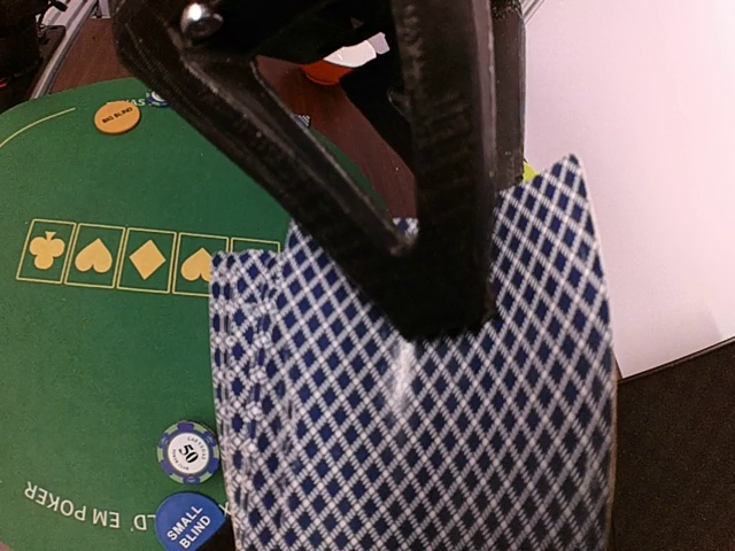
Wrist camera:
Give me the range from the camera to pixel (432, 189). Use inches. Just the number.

2.1

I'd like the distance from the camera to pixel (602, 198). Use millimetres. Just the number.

519

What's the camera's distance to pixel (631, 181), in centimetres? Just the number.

47.4

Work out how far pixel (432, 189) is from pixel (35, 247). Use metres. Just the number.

0.328

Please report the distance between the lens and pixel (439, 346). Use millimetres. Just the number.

62

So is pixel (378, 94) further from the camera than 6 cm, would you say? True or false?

True.

